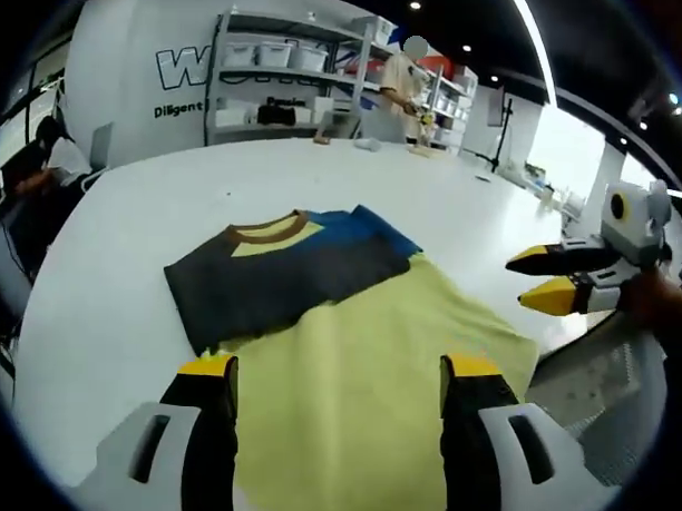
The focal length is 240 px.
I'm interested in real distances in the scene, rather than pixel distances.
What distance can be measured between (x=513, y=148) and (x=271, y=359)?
18.892 feet

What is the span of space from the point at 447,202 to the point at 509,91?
5766 mm

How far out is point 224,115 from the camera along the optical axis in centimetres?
154.4

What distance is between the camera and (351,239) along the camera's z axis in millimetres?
357

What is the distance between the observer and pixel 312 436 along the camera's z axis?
0.140 meters

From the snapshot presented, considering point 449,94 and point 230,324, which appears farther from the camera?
point 449,94

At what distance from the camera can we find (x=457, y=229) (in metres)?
0.478

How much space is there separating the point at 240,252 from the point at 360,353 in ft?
0.663

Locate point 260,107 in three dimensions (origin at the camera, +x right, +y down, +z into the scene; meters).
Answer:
(-0.737, -1.344, 1.756)

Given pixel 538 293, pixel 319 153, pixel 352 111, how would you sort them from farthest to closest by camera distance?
pixel 352 111 > pixel 319 153 > pixel 538 293

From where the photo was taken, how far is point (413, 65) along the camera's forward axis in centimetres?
123.9

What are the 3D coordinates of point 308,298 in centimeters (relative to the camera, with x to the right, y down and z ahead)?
(-3.5, 4.6, 24.9)

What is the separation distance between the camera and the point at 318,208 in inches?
17.47

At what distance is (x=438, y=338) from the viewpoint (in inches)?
9.39

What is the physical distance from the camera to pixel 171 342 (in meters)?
0.177

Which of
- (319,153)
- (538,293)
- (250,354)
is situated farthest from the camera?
(319,153)

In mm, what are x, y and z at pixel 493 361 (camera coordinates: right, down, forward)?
(178, 124, 215)

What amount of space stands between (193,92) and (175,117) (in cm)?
30.7

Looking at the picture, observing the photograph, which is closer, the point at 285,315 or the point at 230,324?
the point at 230,324

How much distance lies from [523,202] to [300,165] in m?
1.144

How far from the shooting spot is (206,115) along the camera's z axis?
1850 millimetres

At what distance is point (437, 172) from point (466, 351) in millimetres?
914

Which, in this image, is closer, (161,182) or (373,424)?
(373,424)
